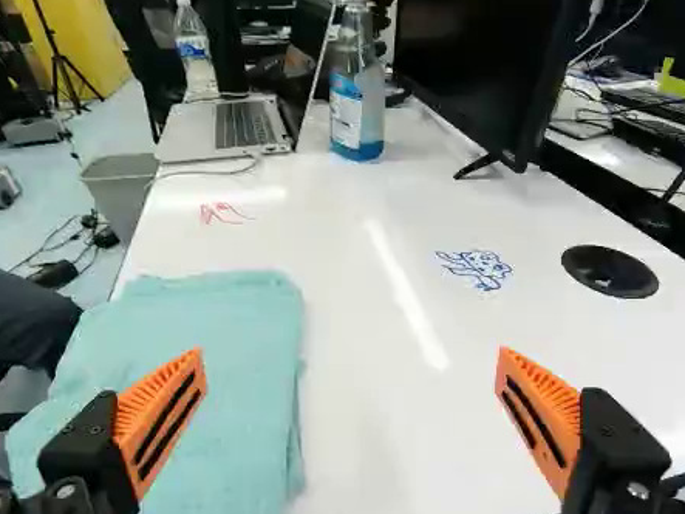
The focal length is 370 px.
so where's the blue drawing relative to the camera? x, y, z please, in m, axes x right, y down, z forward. (0.137, -0.010, 0.391)
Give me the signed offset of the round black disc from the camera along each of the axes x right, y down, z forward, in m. (0.280, -0.007, 0.384)
